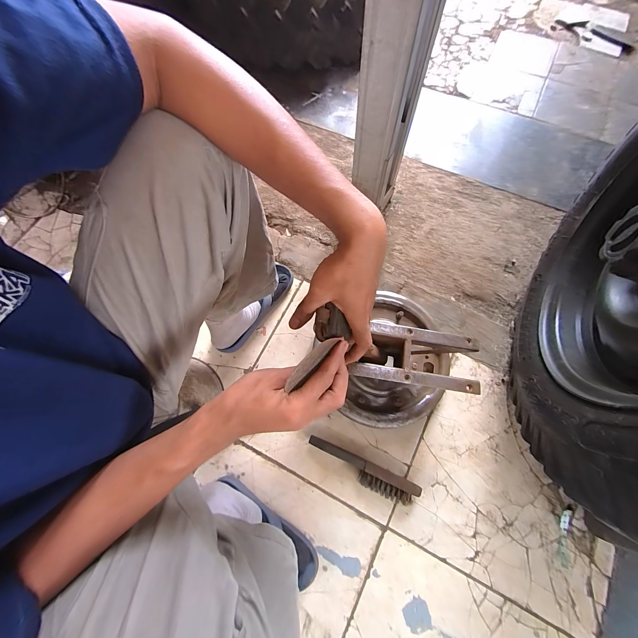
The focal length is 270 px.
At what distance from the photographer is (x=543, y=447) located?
40.1 cm

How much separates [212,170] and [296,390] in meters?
0.220

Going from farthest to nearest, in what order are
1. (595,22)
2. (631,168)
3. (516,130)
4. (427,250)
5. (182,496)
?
(595,22), (516,130), (427,250), (631,168), (182,496)

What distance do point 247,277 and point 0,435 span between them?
0.330 metres

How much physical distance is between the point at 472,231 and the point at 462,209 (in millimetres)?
74

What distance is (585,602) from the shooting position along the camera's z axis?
48.2 cm

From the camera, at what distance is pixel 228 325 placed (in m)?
0.533

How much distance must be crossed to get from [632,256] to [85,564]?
2.215 feet

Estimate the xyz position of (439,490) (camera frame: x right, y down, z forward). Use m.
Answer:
(0.247, 0.350, 0.550)

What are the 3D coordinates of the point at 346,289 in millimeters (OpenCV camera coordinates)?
(27, -28, 258)

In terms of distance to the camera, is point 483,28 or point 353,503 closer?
point 353,503

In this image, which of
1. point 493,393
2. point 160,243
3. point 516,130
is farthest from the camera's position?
point 516,130

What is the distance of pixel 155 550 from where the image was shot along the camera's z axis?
261mm

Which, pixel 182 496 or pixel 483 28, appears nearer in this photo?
pixel 182 496

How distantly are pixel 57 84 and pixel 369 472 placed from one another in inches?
25.33

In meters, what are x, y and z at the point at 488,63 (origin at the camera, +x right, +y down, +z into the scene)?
(0.580, -0.873, 0.919)

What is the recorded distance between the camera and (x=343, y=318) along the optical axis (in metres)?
0.284

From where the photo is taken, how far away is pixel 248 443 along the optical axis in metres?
0.582

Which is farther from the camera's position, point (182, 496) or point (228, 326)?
point (228, 326)

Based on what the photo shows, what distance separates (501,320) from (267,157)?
26.44 inches

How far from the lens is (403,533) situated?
52.8 cm

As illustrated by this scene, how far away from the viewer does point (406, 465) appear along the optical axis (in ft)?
1.859

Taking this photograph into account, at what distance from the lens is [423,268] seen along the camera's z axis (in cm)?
70.8
